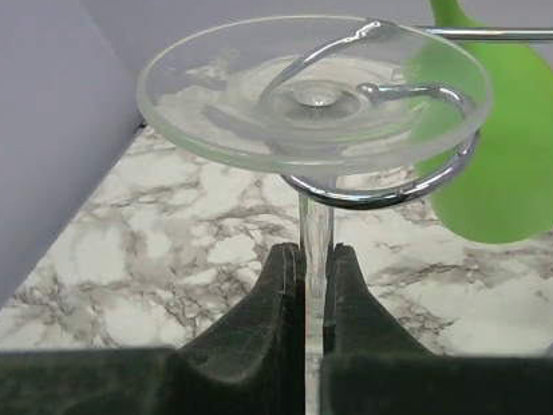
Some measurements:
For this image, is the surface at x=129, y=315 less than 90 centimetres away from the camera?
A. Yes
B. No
A
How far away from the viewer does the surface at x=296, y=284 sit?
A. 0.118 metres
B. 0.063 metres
A
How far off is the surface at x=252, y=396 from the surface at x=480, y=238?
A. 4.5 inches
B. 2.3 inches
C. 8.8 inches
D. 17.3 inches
C
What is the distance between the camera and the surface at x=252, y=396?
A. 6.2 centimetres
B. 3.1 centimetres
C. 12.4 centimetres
A
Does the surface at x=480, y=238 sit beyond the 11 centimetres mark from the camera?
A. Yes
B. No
A
